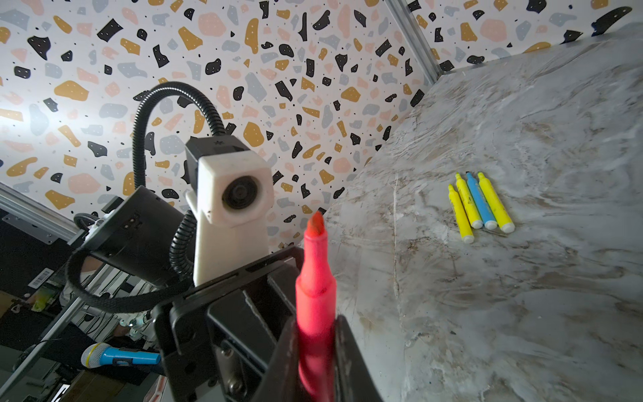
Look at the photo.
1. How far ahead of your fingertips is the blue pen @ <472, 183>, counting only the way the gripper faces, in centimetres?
28.7
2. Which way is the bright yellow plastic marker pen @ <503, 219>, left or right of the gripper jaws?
right
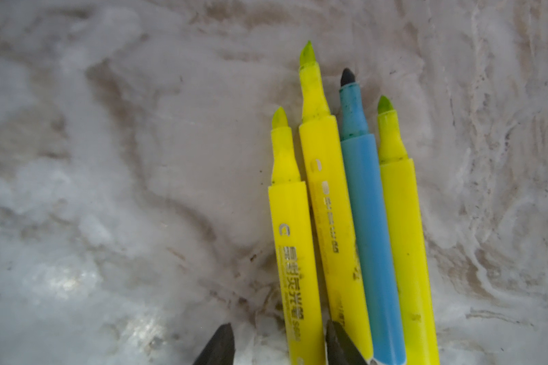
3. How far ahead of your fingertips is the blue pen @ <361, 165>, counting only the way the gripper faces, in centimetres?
2.8
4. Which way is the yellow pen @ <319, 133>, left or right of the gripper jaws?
right
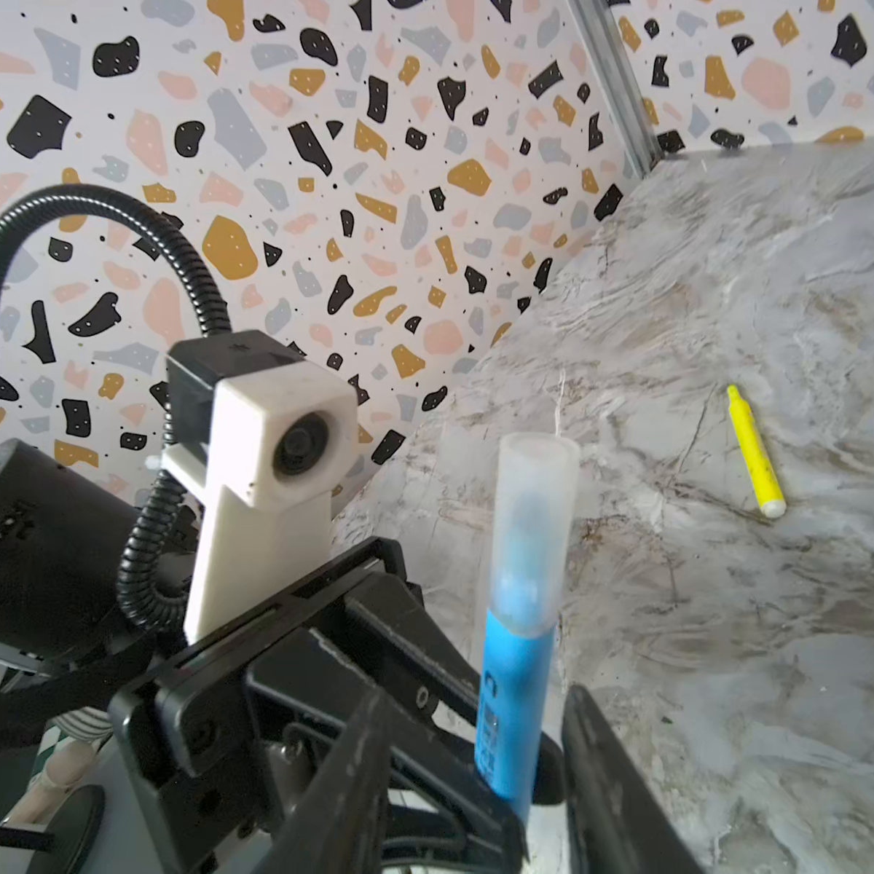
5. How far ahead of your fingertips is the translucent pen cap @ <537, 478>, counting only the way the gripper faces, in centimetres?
1.7
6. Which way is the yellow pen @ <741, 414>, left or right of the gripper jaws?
right
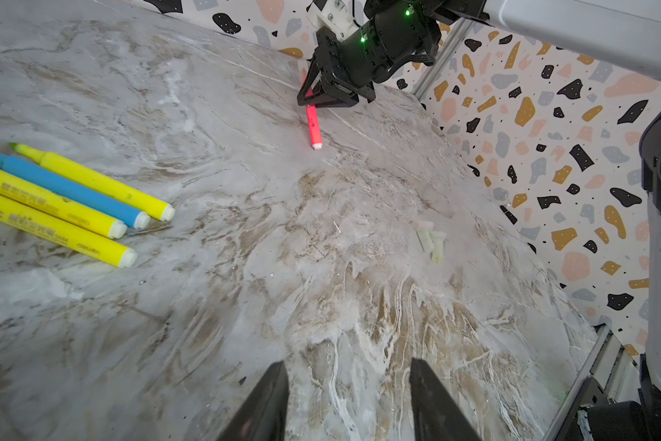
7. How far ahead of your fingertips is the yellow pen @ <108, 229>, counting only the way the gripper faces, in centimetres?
13.1
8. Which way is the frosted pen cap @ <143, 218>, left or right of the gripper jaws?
left
